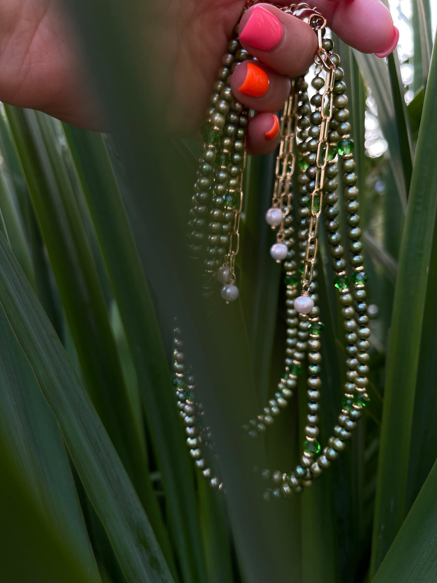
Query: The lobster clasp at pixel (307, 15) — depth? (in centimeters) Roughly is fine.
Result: 16
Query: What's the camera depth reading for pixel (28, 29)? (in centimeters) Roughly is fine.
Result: 17
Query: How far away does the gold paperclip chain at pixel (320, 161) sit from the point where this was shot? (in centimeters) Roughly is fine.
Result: 16
